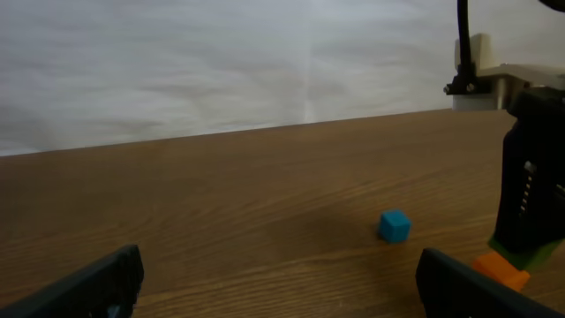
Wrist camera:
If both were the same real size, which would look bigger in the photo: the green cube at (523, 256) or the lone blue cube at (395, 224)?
the green cube

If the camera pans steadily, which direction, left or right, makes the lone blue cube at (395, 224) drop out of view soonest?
left

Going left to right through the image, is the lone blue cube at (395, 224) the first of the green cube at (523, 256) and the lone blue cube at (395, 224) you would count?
yes

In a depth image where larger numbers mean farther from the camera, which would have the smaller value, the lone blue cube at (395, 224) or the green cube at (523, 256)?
the green cube

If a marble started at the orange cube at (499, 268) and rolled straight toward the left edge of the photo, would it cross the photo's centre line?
yes

